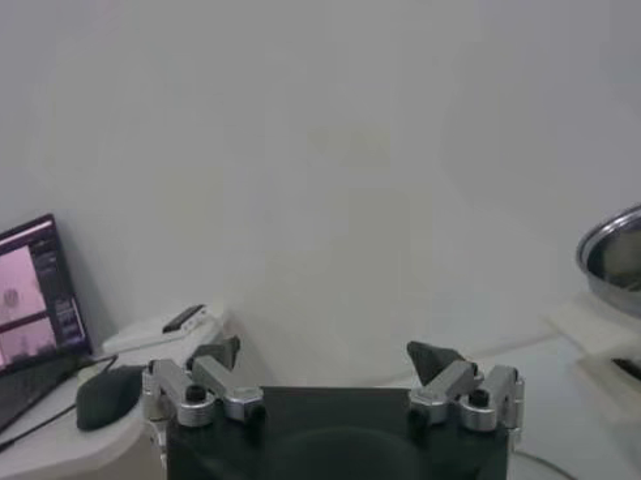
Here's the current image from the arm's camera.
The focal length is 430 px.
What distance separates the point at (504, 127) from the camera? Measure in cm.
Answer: 60.5 centimeters.
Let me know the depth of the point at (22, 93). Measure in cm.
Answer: 68.3 centimeters.
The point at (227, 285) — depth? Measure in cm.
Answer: 70.9 centimeters.
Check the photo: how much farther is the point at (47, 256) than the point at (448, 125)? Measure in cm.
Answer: 9.8 centimeters.
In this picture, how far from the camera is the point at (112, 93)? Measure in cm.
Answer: 66.4 centimeters.
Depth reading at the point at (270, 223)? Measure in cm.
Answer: 67.8 centimeters.
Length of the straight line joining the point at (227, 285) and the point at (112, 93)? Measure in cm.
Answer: 35.4 centimeters.
